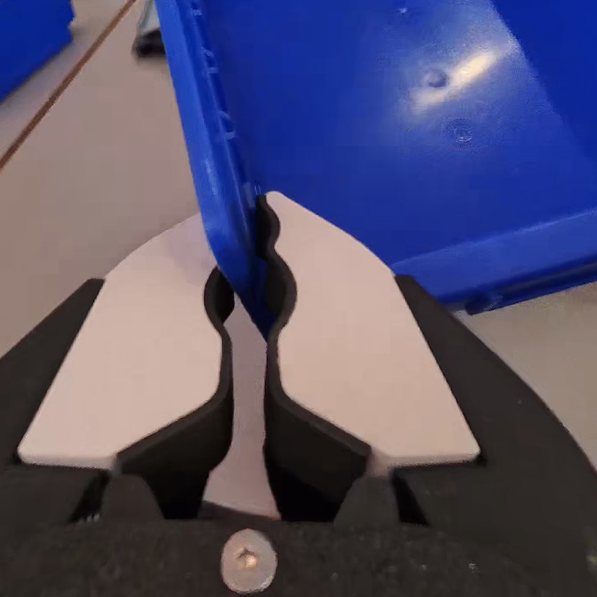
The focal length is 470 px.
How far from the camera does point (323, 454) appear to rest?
72mm

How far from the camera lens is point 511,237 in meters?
0.136

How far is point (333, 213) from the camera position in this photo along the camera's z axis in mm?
200

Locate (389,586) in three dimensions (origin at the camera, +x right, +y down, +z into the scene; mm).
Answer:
(9, 28, 53)

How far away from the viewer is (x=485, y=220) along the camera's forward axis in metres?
0.198

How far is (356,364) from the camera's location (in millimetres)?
79

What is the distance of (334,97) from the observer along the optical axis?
21.2cm

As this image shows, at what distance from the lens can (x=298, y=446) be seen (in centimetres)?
7.4

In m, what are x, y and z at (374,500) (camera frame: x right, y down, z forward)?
(0.009, 0.024, 0.063)

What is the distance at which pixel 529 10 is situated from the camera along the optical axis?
0.714 feet

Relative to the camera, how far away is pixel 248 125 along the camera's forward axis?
210mm

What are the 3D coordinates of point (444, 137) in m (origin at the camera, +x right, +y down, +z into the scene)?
(0.064, -0.073, 0.206)
